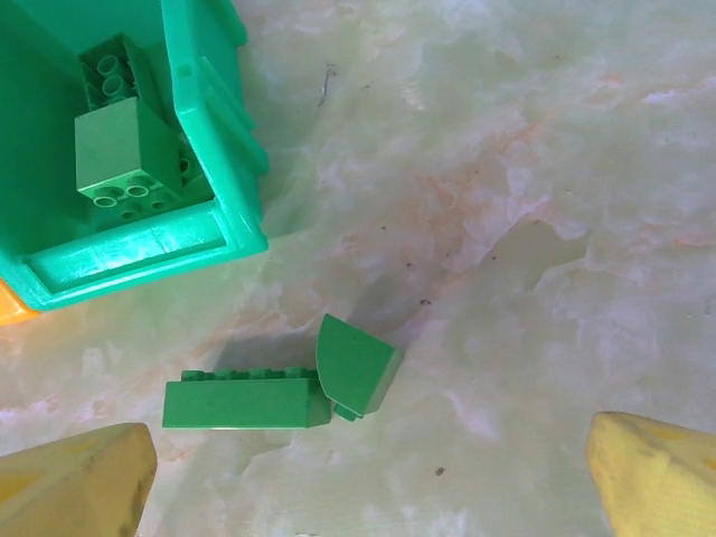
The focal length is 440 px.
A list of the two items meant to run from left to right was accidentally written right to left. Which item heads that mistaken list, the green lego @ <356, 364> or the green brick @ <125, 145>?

the green lego

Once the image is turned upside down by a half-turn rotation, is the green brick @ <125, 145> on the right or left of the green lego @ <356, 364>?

right

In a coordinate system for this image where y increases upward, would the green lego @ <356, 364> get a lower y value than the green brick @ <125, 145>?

yes

